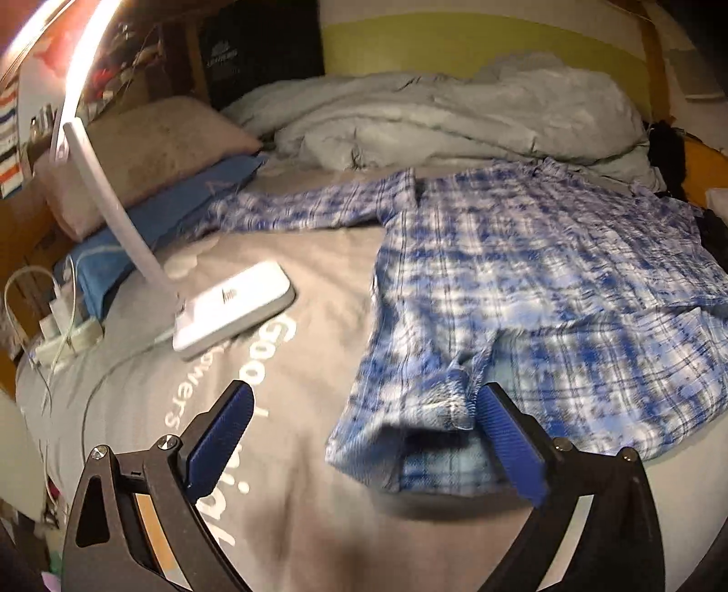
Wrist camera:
the bed at x=291, y=524 range from camera:
11.3 cm
measured distance the bed at x=291, y=524 to the spot at pixel x=474, y=318:
19.2 cm
nearer item, the spot at pixel x=595, y=379 vs the pillow at x=150, y=155:
the spot at pixel x=595, y=379
the spot at pixel x=236, y=347 depth estimate:
22.6 cm
Euclidean distance the spot at pixel x=369, y=502 to the pillow at x=150, y=155:
74.4 cm
Euclidean distance the spot at pixel x=595, y=379 to the spot at pixel x=139, y=288:
56.5 cm
the spot at pixel x=474, y=318 vs the spot at pixel x=369, y=502 nearer:
the spot at pixel x=369, y=502
